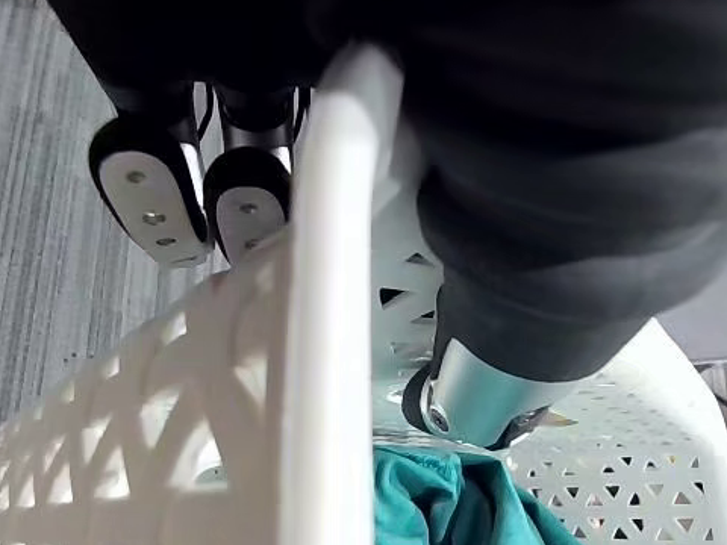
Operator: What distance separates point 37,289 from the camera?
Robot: 0.595 m
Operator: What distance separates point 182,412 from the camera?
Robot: 0.074 m
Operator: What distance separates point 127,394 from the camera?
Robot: 0.093 m
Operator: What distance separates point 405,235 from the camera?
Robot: 0.073 m
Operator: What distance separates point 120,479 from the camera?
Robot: 0.088 m
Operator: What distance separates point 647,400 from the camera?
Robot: 0.189 m
